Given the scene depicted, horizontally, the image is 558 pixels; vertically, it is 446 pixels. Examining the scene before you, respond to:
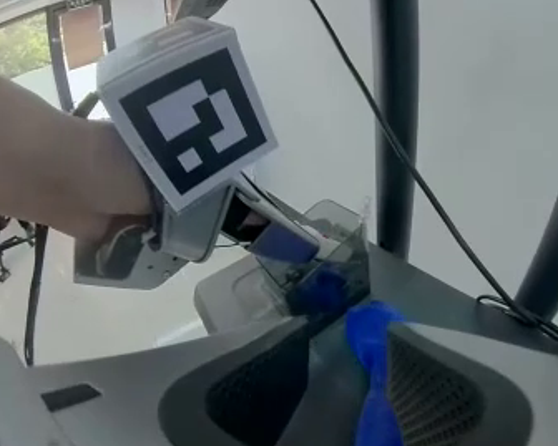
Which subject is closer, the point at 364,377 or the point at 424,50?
the point at 364,377

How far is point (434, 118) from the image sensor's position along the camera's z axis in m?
0.485

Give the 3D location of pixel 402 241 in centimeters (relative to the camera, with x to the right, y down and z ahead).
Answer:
(16.4, 2.7, 30.9)

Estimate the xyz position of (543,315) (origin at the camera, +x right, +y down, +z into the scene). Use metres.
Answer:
(0.242, 0.100, 0.149)

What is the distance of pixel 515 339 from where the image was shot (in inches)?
6.31

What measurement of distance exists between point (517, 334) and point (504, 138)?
1.376ft

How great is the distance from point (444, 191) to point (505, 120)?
0.244 m

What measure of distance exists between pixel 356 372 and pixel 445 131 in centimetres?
54.8

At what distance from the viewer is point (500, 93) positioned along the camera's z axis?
0.326 metres

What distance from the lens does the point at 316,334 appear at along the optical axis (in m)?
0.246

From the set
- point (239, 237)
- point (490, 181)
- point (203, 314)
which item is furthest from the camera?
point (490, 181)

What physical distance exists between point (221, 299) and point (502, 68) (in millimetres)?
626

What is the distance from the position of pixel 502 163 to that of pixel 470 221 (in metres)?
0.178

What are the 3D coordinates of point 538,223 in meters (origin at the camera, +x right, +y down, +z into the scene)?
(0.542, 0.015, 0.351)

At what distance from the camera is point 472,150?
434 mm

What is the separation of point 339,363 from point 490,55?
1.901ft

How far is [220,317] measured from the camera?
30.2 centimetres

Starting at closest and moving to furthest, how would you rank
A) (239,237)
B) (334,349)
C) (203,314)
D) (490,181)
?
(239,237)
(334,349)
(203,314)
(490,181)

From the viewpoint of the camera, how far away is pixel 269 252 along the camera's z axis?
18.7 cm

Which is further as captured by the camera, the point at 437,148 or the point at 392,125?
the point at 437,148

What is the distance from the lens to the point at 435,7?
1.149 ft

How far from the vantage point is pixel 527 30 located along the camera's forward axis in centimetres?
22.2

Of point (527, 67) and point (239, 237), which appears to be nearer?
point (239, 237)
